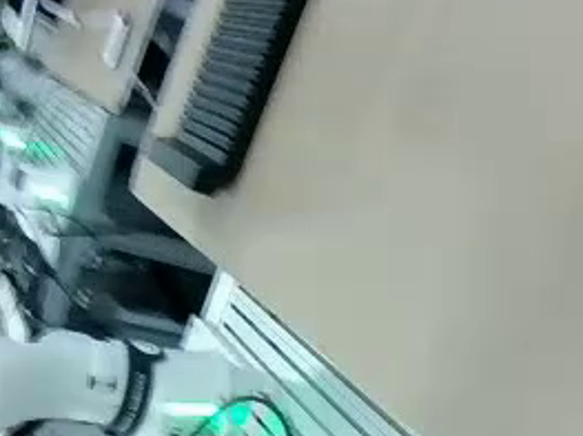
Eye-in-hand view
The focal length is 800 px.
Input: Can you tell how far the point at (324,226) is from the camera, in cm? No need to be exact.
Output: 69 cm from the camera.
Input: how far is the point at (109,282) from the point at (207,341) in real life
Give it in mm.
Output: Somewhere around 1270 mm.
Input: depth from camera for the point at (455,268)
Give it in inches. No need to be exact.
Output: About 21 in from the camera.
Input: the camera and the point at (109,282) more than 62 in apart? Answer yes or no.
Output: Yes
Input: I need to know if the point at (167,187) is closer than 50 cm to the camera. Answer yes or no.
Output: No
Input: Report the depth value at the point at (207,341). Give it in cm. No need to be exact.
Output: Estimated at 111 cm.
